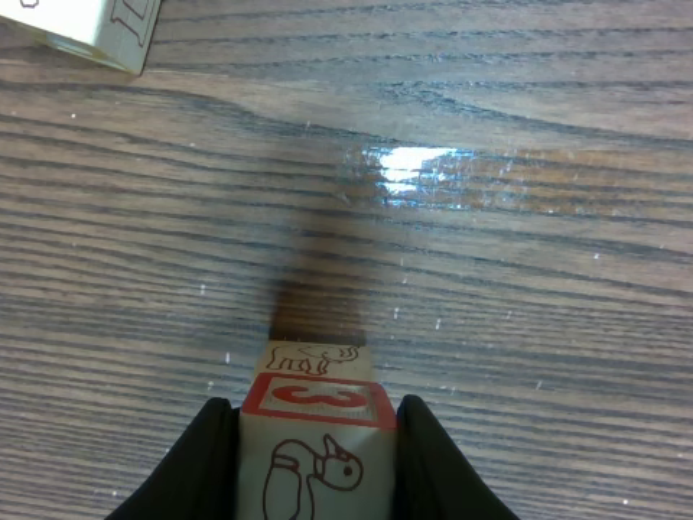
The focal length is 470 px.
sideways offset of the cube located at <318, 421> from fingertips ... 4mm to the right.
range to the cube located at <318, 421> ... 82mm.
